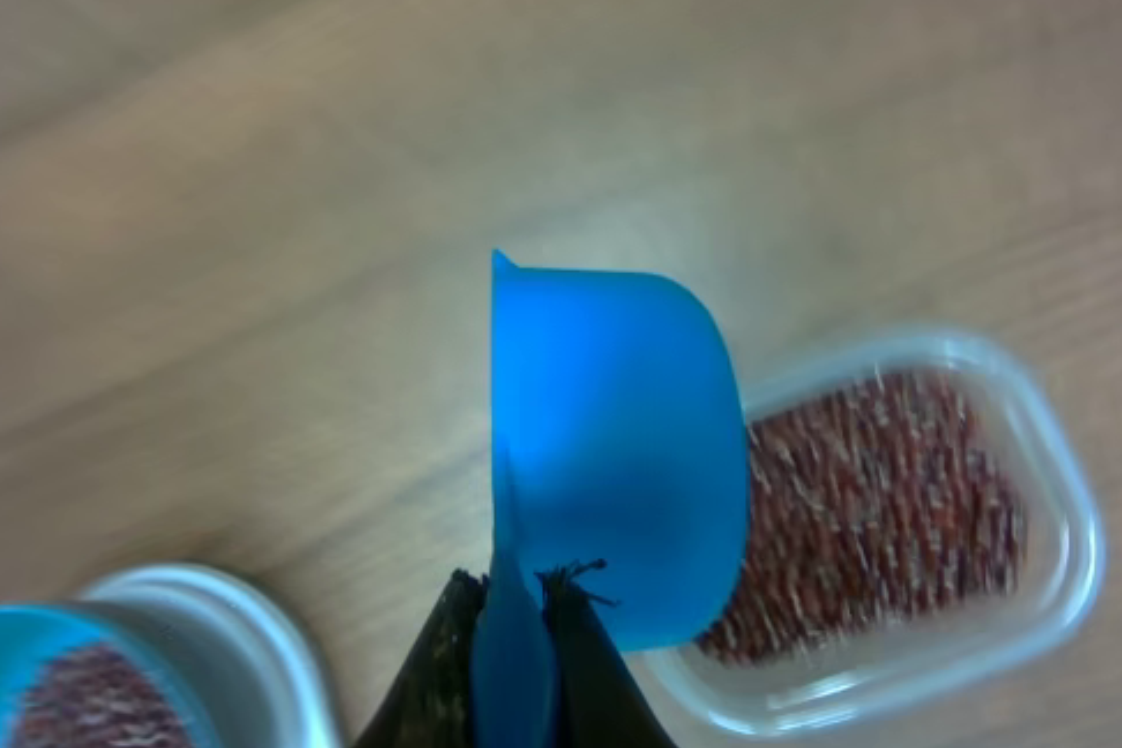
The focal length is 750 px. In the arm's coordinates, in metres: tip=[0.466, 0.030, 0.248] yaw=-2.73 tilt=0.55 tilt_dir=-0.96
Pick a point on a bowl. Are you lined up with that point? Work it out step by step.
Bowl: pixel (899, 666)
Spot straight below the gripper: (604, 480)
Error right in the picture ≈ 0.106 m
Error up in the picture ≈ -0.059 m
Picture right, in the arm's axes = (cos(yaw), sin(yaw)) = (cos(-2.73), sin(-2.73)) = (-0.916, -0.400)
Picture up, in the arm's axes = (-sin(yaw), cos(yaw)) = (0.400, -0.916)
Move = error right × picture right + error up × picture up = 0.106 × (-0.916, -0.400) + (-0.059) × (0.400, -0.916) = (-0.121, 0.012) m
Target = tip + move = (0.466, 0.030) + (-0.121, 0.012) = (0.345, 0.042) m
Length of the move = √((-0.121)² + 0.012²) = 0.122 m
Lined up (within 0.02 m)? 0.122 ≥ 0.02, so no
